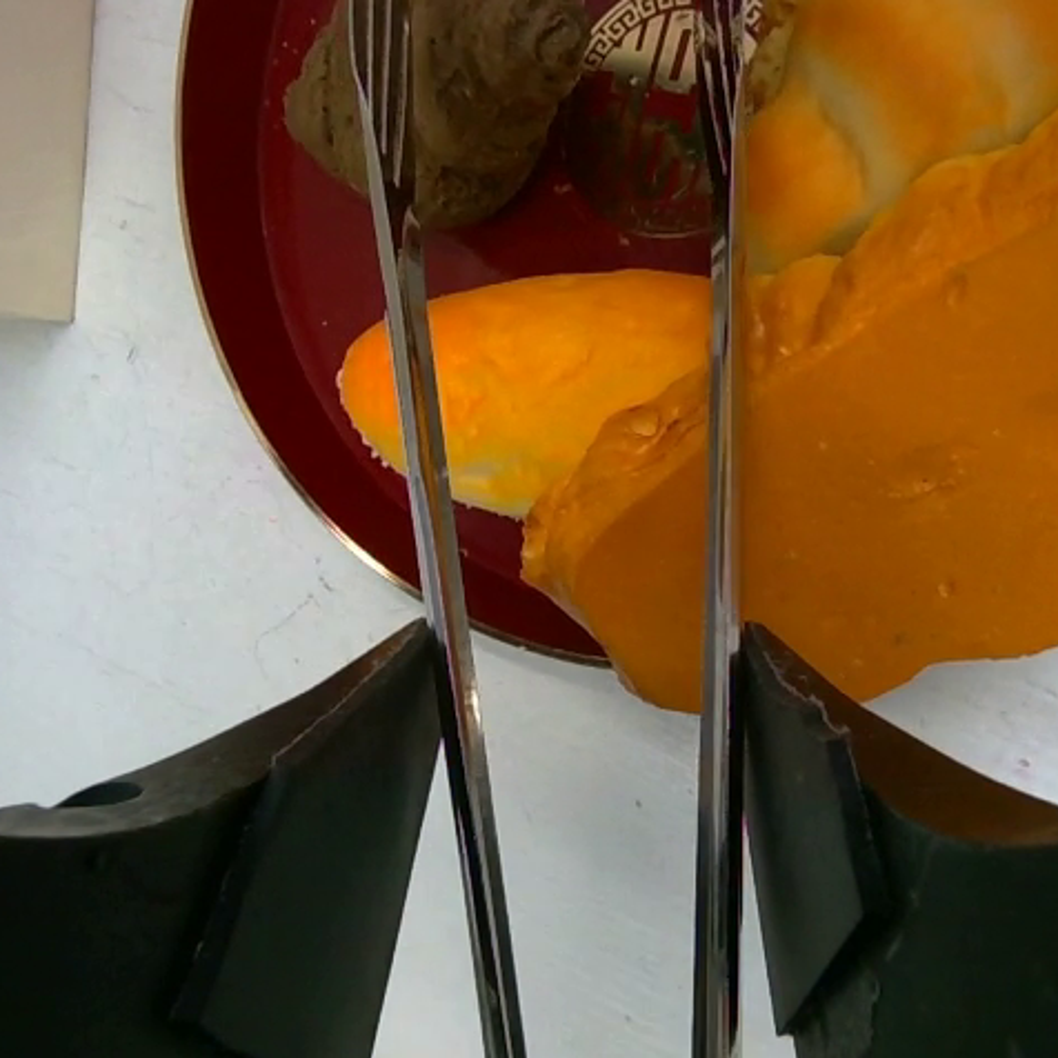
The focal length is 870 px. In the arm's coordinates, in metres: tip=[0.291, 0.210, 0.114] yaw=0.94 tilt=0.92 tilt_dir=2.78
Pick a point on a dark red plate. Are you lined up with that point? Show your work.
Dark red plate: at (616, 194)
Where the gripper would land if it went straight down: (626, 631)
Error right in the image ≈ -0.029 m
Error up in the image ≈ 0.114 m
Image right, in the arm's axes = (cos(yaw), sin(yaw)) = (cos(0.94), sin(0.94)) = (0.590, 0.808)
Image up, in the arm's axes = (-sin(yaw), cos(yaw)) = (-0.808, 0.590)
Move = error right × image right + error up × image up = -0.029 × (0.590, 0.808) + 0.114 × (-0.808, 0.590) = (-0.109, 0.044) m
Goal = tip + move = (0.291, 0.210) + (-0.109, 0.044) = (0.182, 0.254) m
Distance to move = √((-0.109)² + 0.044²) = 0.118 m
Lined up (within 0.02 m)? 0.118 ≥ 0.02, so no
